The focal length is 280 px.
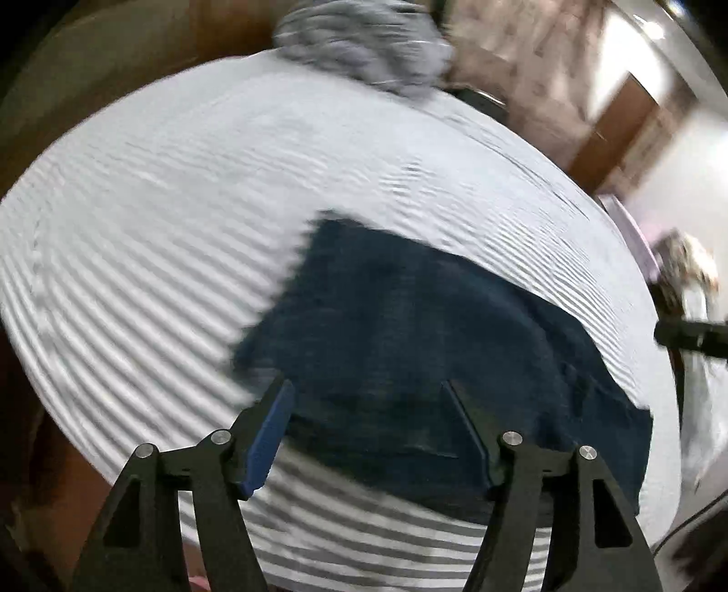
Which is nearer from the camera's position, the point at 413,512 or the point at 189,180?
the point at 413,512

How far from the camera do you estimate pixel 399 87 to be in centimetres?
66.3

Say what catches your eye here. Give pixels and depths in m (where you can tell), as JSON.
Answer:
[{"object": "bed", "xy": [159, 237], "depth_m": 0.222}, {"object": "crumpled grey blanket", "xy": [364, 46]}]

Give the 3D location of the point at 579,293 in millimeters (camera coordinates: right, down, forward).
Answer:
(418, -30, 424)

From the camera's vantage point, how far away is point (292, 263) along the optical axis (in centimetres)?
25.7

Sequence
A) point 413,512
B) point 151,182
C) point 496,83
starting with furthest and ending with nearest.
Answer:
point 496,83
point 151,182
point 413,512

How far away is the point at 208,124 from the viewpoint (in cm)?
34.2

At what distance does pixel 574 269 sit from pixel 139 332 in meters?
0.70

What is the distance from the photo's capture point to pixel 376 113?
1.759 feet

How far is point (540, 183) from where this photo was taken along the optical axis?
2.300 ft

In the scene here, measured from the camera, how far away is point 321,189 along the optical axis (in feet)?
1.07

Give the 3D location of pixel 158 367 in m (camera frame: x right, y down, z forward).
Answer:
(-0.156, 0.045, 0.169)

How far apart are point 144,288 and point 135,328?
40mm

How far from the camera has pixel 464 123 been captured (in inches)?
30.07

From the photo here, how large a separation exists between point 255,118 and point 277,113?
0.166ft

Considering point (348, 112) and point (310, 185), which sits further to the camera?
point (348, 112)

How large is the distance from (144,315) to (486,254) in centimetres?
41.1

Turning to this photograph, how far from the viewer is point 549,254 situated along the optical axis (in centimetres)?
45.1
